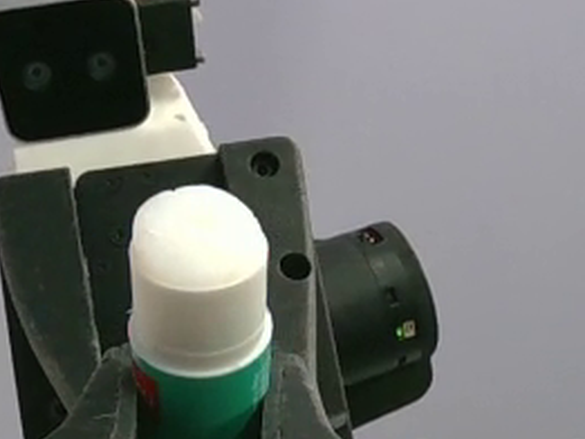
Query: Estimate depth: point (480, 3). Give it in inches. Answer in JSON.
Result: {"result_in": 28.8}
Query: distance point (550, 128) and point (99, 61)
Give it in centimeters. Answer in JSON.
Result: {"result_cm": 56.4}
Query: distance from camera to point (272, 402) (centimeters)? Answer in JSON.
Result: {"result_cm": 12.0}
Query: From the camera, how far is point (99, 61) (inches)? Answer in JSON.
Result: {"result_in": 9.7}
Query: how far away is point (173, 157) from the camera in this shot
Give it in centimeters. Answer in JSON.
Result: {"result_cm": 25.0}
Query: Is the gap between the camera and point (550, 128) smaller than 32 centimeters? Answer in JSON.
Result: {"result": false}
